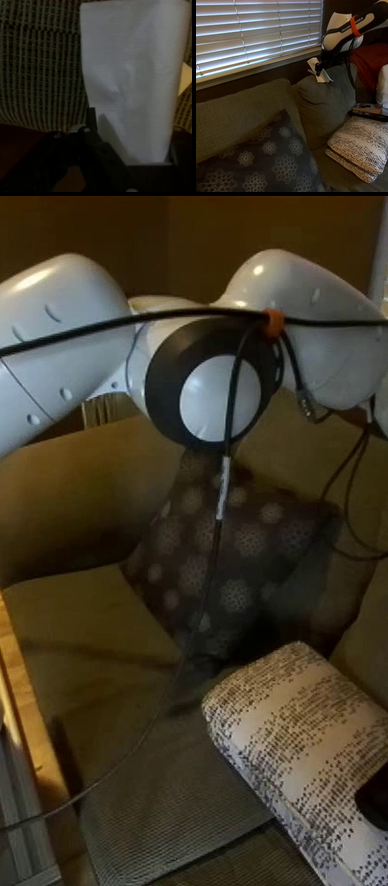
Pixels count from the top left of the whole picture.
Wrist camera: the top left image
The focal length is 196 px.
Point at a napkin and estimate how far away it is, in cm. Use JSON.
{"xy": [135, 58], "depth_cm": 13.4}
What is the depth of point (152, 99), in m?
0.13
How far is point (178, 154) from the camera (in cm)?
9.3
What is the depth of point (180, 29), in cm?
12.3
